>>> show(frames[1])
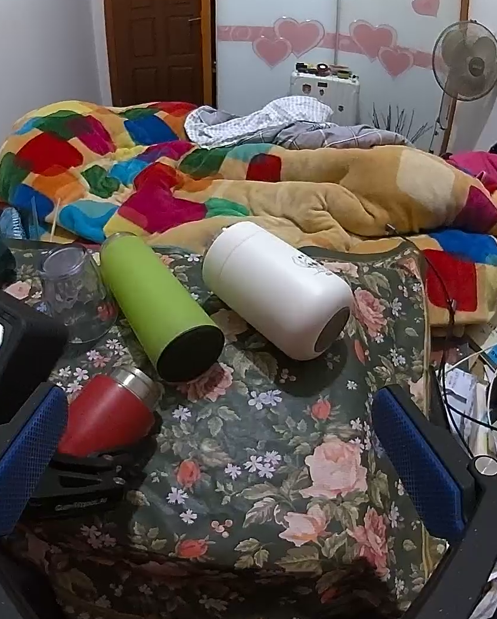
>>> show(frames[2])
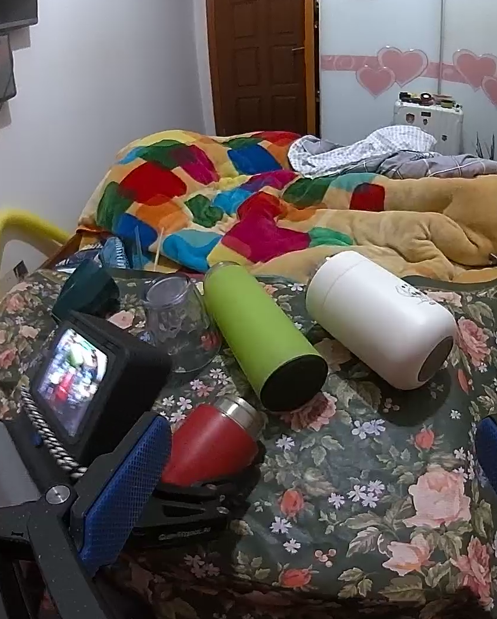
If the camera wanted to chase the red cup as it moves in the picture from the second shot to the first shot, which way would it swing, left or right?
left

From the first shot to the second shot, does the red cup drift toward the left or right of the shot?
right

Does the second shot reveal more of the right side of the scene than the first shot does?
no

